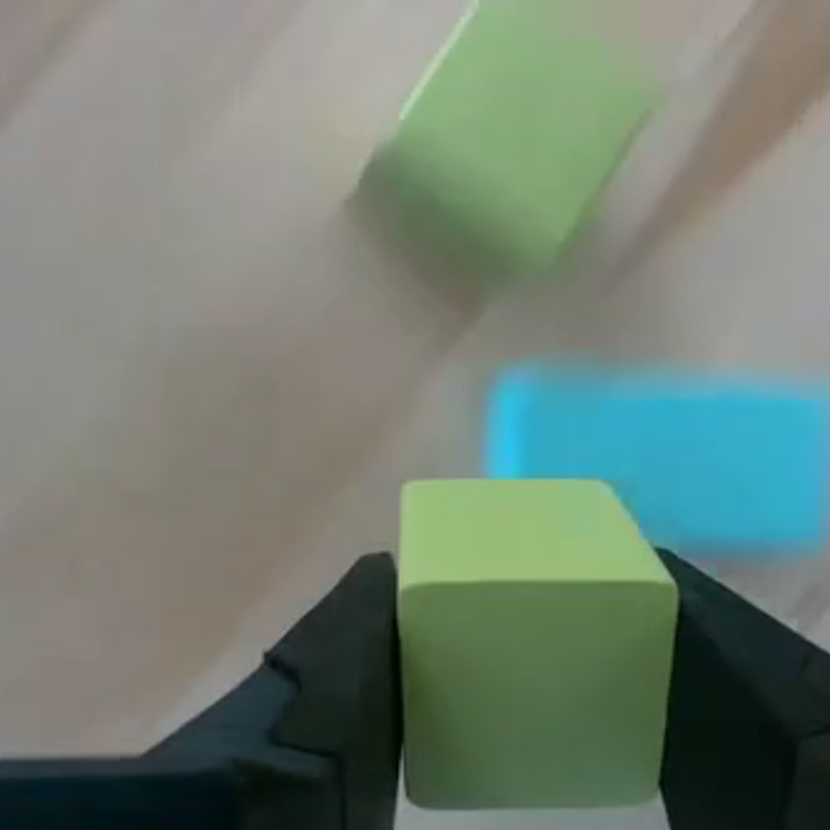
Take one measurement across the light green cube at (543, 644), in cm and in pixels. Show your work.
Physical size ≈ 2.9 cm
Opposite edges: (402, 644), (674, 644)
Size in pixels = 674 − 402 = 272 px
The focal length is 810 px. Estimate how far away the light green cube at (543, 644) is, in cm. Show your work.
Depth = focal length × physical size ÷ size in pixels = 810 × 2.9 ÷ 272 = 8.6 cm
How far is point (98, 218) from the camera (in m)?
0.126
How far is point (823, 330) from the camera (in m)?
0.161
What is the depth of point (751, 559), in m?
0.162
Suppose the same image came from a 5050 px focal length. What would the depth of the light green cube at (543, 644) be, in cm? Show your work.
Depth = focal length × physical size ÷ size in pixels = 5050 × 2.9 ÷ 272 = 53.8 cm
